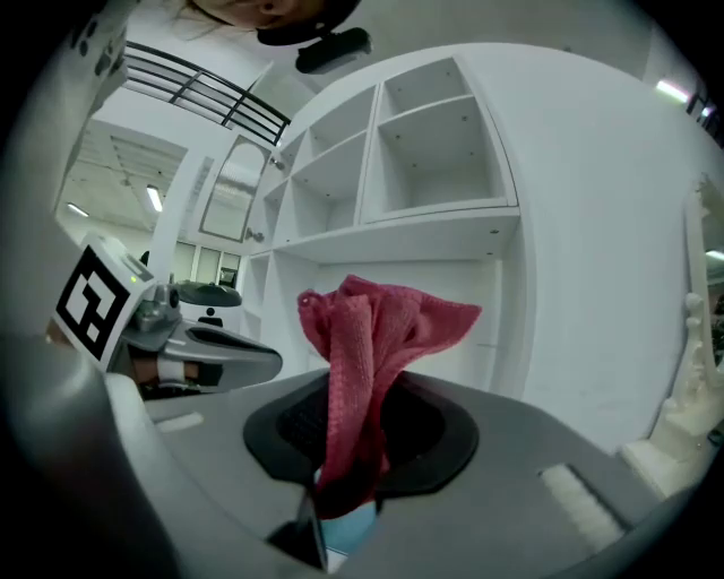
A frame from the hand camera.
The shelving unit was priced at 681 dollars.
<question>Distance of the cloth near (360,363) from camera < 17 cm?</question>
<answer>Yes.</answer>
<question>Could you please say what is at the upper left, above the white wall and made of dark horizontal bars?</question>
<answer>A railing</answer>
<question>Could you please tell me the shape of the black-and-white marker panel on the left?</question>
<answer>Square</answer>
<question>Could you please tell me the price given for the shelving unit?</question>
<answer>681 dollars</answer>
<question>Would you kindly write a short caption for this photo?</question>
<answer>Gripper holding a red cloth near white shelves</answer>
